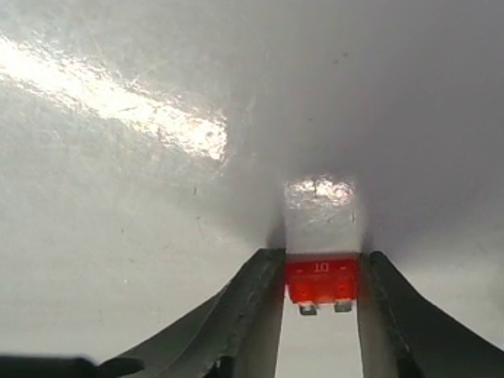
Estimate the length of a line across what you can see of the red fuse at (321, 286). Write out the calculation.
Actual span ≈ 1.3 cm
Edge pixels: (321, 256), (321, 305)
Span in the image = 305 - 256 = 49 px
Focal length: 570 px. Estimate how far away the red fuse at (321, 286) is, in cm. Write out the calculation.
Depth = focal length × actual span / span in the image = 570 × 1.3 / 49 = 15.1 cm
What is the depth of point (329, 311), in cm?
16.3
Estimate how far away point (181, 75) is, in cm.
12.1
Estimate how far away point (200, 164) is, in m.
0.134
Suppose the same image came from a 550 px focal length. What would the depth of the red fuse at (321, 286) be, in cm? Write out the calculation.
Depth = focal length × actual span / span in the image = 550 × 1.3 / 49 = 14.6 cm
